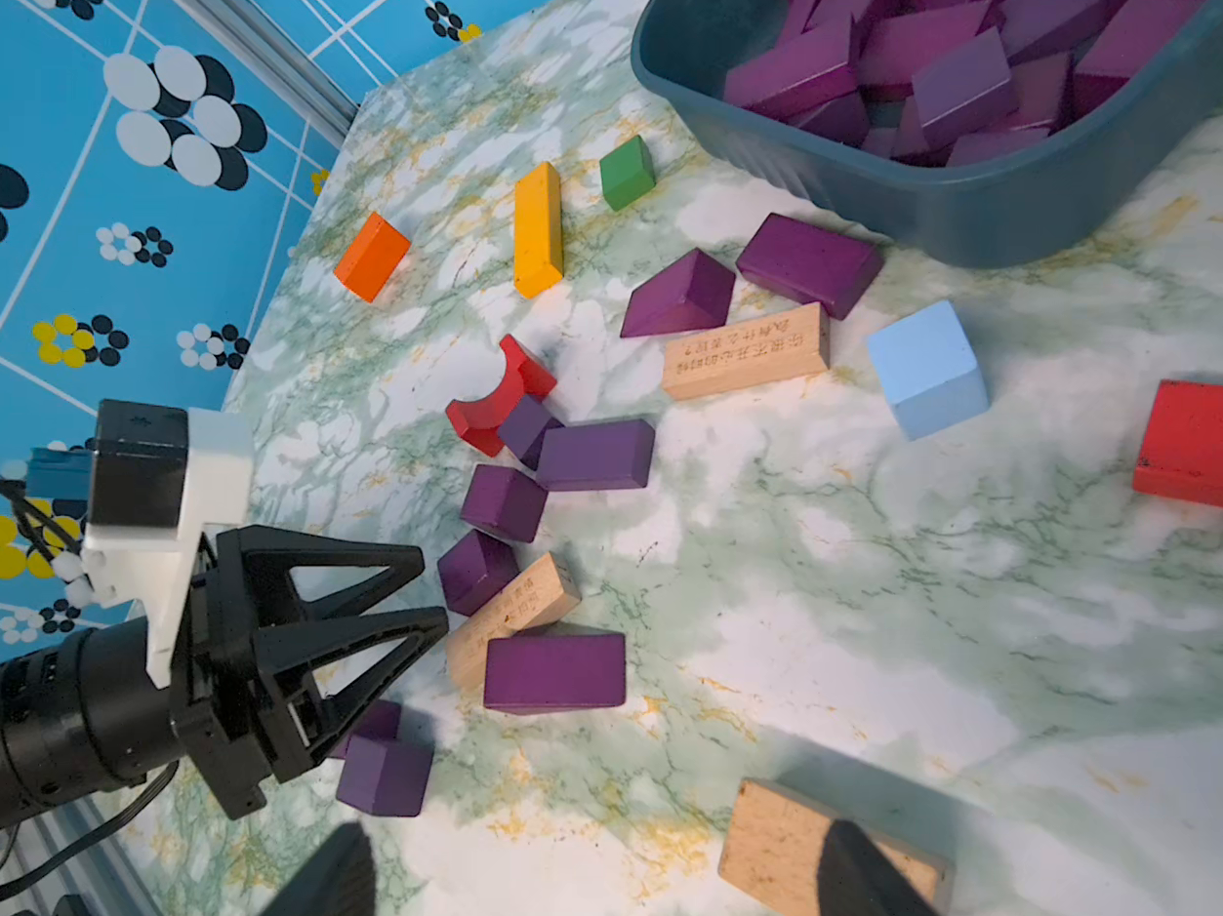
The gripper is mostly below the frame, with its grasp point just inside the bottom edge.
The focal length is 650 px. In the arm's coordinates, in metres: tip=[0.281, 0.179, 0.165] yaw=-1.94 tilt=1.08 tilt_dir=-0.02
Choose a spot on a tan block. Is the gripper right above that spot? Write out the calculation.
Tan block: at (772, 844)
Spot straight below the gripper: (849, 871)
Offset right in the image ≈ -0.014 m
Offset up in the image ≈ 0.006 m
Image right, in the arm's axes = (cos(yaw), sin(yaw)) = (cos(-1.94), sin(-1.94)) = (-0.361, -0.933)
Image up, in the arm's axes = (-sin(yaw), cos(yaw)) = (0.933, -0.361)
Move = offset right × image right + offset up × image up = -0.014 × (-0.361, -0.933) + 0.006 × (0.933, -0.361) = (0.011, 0.011) m
New position = tip + move = (0.281, 0.179) + (0.011, 0.011) = (0.292, 0.190) m
Distance to move = √(0.011² + 0.011²) = 0.016 m
Lined up (within 0.02 m)? 0.016 < 0.02, so yes
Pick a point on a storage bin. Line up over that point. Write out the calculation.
Storage bin: at (1023, 207)
Spot straight below the gripper: (849, 871)
Offset right in the image ≈ 0.099 m
Offset up in the image ≈ 0.173 m
Image right, in the arm's axes = (cos(yaw), sin(yaw)) = (cos(-1.94), sin(-1.94)) = (-0.361, -0.933)
Image up, in the arm's axes = (-sin(yaw), cos(yaw)) = (0.933, -0.361)
Move = offset right × image right + offset up × image up = 0.099 × (-0.361, -0.933) + 0.173 × (0.933, -0.361) = (0.126, -0.155) m
New position = tip + move = (0.281, 0.179) + (0.126, -0.155) = (0.407, 0.024) m
Distance to move = √(0.126² + (-0.155)²) = 0.200 m
Lined up to begin with (within 0.02 m)? 0.200 ≥ 0.02, so no
